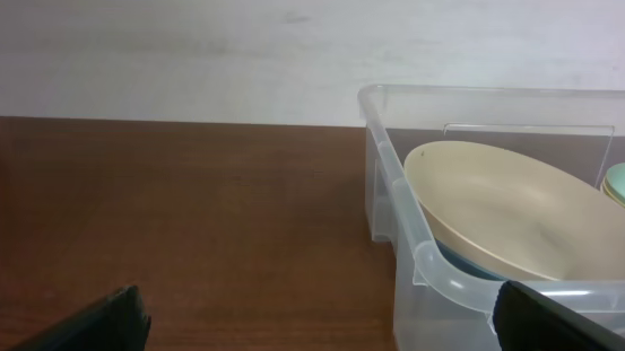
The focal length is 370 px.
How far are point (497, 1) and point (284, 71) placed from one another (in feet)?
1.099

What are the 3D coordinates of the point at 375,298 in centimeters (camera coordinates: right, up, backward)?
(5.4, -10.4, -31.0)

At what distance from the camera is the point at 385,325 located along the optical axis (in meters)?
0.287

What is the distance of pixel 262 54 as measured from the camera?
576 mm

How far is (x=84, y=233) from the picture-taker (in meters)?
0.380

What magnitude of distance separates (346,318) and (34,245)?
309 millimetres

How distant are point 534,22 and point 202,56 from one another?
50.9 centimetres

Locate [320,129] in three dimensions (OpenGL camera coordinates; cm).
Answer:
(1.4, 7.7, -61.4)

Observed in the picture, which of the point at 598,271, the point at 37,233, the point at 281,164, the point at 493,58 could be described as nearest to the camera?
the point at 598,271

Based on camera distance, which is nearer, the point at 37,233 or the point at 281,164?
the point at 37,233

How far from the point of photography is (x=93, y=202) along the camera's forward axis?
0.425m

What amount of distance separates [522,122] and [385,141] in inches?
8.47

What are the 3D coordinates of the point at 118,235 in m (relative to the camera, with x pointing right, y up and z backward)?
(-0.196, -0.061, -0.377)

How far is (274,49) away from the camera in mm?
571

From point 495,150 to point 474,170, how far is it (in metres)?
0.033

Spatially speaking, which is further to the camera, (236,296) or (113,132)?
(113,132)

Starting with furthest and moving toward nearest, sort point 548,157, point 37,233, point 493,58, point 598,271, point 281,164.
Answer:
point 493,58 → point 281,164 → point 548,157 → point 37,233 → point 598,271

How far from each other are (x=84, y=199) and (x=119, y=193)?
37mm

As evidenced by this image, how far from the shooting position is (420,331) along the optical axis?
0.219 meters

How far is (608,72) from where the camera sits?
565mm

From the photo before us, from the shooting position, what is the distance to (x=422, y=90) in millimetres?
373

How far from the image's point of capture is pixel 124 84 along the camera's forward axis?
1.993 feet

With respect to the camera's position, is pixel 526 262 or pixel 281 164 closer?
pixel 526 262
